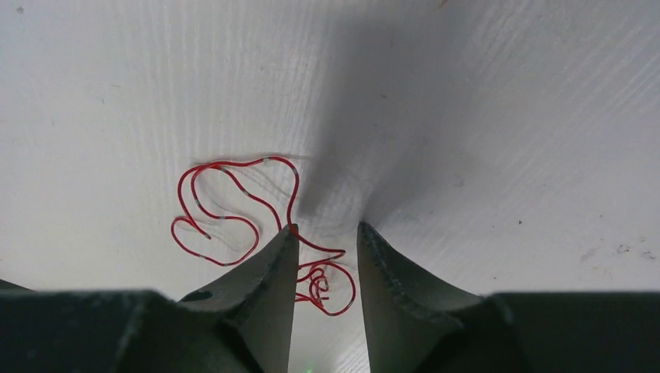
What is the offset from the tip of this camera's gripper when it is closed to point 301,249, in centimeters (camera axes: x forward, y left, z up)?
(1.8, 1.3, -1.2)

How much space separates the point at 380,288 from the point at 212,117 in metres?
0.09

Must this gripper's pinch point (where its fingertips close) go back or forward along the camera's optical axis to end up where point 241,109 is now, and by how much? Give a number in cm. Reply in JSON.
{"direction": "back", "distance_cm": 2.8}

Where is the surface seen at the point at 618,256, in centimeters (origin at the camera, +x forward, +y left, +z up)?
(13.0, -11.2, -2.6)

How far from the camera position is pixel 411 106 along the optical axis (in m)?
0.11

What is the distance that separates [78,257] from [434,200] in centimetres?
23.7

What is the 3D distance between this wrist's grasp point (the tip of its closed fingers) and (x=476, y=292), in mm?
80

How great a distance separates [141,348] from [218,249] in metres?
0.16

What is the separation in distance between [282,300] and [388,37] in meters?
0.08

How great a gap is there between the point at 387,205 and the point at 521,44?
0.236 feet

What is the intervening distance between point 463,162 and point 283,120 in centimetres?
6.5

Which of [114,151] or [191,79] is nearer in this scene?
[191,79]

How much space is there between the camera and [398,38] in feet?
0.31

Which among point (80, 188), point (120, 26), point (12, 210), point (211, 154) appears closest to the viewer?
point (120, 26)

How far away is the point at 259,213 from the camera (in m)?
0.16

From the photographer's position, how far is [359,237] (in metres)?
0.14

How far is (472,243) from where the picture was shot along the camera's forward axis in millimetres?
141

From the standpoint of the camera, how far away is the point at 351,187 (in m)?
0.14

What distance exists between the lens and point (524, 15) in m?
0.09

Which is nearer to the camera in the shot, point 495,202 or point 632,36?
point 632,36

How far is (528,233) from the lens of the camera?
0.432ft

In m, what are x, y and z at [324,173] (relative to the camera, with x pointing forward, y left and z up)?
(0.133, 0.003, 0.006)

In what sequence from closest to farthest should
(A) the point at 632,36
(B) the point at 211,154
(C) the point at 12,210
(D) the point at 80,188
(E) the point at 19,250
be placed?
(A) the point at 632,36 → (B) the point at 211,154 → (D) the point at 80,188 → (C) the point at 12,210 → (E) the point at 19,250

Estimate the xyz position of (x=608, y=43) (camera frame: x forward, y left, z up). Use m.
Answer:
(0.086, -0.071, 0.038)

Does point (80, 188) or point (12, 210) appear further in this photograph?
point (12, 210)

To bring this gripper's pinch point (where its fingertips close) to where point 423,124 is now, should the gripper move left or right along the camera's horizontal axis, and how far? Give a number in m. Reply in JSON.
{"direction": "right", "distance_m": 0.032}

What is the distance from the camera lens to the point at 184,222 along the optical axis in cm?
17.4
